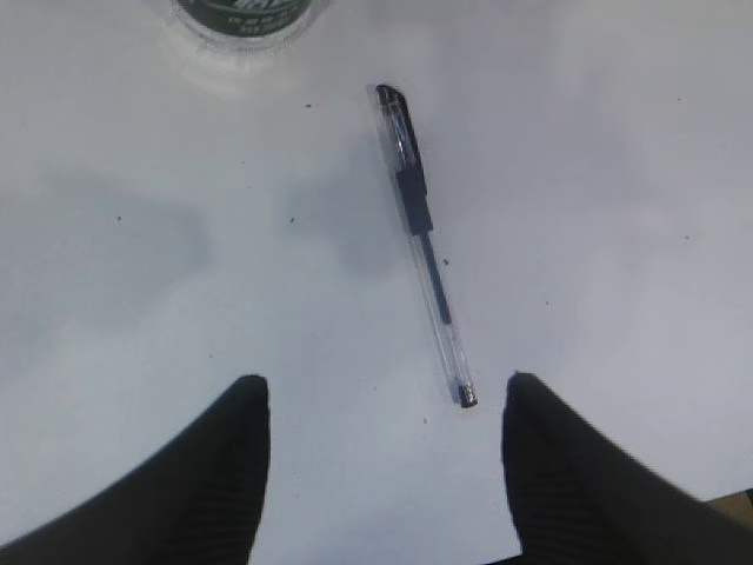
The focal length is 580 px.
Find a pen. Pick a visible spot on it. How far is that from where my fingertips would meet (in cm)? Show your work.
Where the fingertips would meet: pixel (387, 415), depth: about 12.0 cm
Pen: pixel (404, 146), depth: about 26.3 cm
Forward = object depth - fingertip depth = 26.3 - 12.0 = 14.3 cm
Right of the fingertips: about 1.0 cm
Down from the fingertips: about -8.5 cm
Distance = sqrt(forward^2 + right^2 + down^2) = sqrt(14.3^2 + 1.0^2 + (-8.5)^2) = 16.7 cm
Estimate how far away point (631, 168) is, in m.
0.300
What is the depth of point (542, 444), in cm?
9.5
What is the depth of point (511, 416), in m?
0.113
